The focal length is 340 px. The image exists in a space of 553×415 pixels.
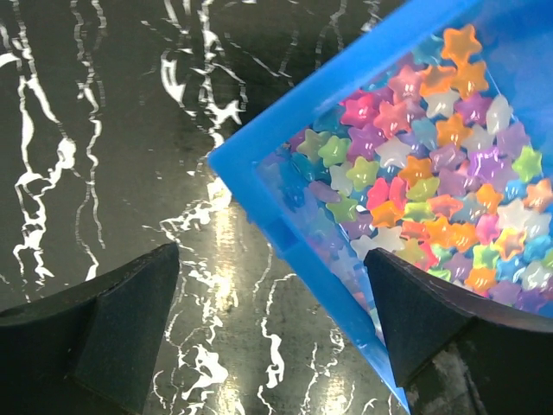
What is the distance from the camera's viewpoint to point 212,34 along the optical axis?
20.0 centimetres

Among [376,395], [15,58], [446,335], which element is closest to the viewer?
[446,335]

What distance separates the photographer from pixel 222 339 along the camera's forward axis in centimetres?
26.3

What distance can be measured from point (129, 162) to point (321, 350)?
0.199 meters

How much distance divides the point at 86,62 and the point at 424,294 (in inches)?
8.95

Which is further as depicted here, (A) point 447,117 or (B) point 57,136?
(B) point 57,136

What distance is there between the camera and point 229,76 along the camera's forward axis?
0.678 ft

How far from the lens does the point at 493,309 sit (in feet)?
0.267

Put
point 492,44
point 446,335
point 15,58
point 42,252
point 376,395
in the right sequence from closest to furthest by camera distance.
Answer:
point 446,335 < point 492,44 < point 15,58 < point 42,252 < point 376,395

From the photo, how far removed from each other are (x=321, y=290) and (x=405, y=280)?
0.099 feet

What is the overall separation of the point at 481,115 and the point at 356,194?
87 mm

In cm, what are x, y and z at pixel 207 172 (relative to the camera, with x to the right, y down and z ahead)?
(-4.7, -2.5, 22.5)

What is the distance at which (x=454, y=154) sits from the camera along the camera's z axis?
0.673ft

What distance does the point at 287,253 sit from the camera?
0.394ft

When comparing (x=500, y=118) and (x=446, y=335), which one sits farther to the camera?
(x=500, y=118)

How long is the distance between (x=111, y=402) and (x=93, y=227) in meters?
0.172

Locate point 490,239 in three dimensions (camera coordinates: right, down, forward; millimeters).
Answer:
(141, 19, 221)

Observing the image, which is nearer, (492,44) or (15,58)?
(492,44)

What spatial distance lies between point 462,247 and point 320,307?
0.107m

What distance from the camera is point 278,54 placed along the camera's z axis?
202 mm

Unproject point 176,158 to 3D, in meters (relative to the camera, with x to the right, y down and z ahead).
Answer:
(-0.067, -0.034, 0.223)

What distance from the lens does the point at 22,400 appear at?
0.209 feet

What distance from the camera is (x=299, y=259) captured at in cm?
12.1
